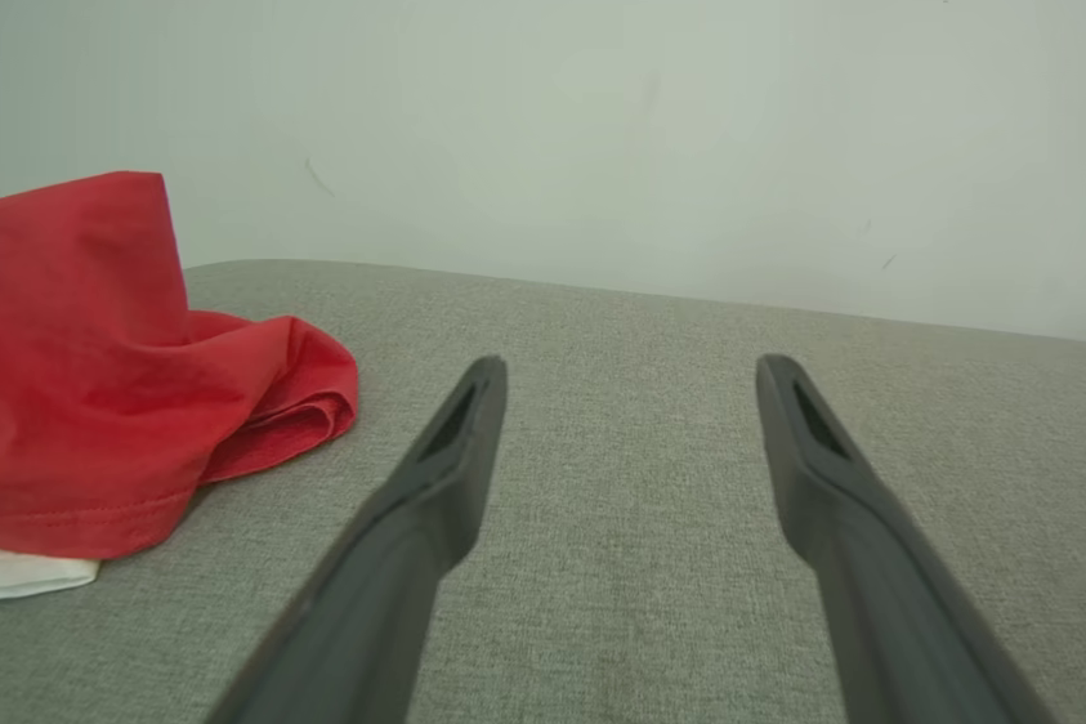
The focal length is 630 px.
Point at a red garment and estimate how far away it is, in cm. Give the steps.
Location: (71, 400)
Edges: (66, 183), (84, 557)
Size in pixels = √((84 - 66)² + (557 - 183)²) = 374 px
Actual size ≈ 12.5 cm
Depth = focal length · actual size / size in pixels = 630 · 12.5 / 374 = 21.1 cm
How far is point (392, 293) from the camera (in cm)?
40.1
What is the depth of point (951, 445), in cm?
29.9
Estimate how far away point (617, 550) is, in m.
0.224
